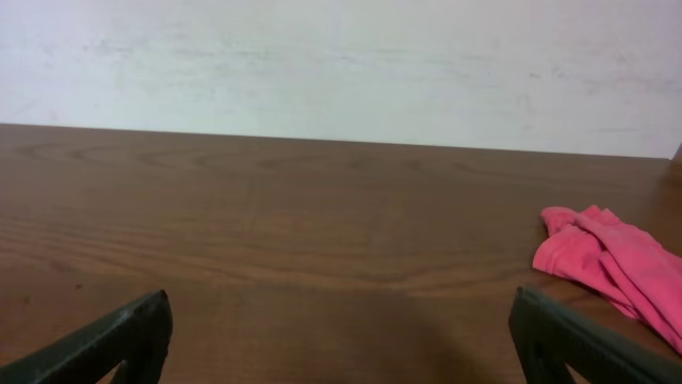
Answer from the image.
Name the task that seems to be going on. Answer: Possibly picking up or folding a cloth
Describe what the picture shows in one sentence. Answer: A crumpled pink cloth lies on the right side of a dark brown wood-grain table in front of a white wall, with two dark gripper fingers at the lower edges.
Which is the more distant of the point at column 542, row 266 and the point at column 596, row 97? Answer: point at column 596, row 97
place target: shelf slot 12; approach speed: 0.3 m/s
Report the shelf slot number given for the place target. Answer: The place target is shelf slot 12.
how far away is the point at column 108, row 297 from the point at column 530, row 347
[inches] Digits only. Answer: 13.3
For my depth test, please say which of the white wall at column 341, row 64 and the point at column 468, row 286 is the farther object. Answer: white wall at column 341, row 64
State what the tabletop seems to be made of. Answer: Wood or wood-look laminate
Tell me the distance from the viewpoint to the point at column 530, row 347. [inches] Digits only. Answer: 3.3
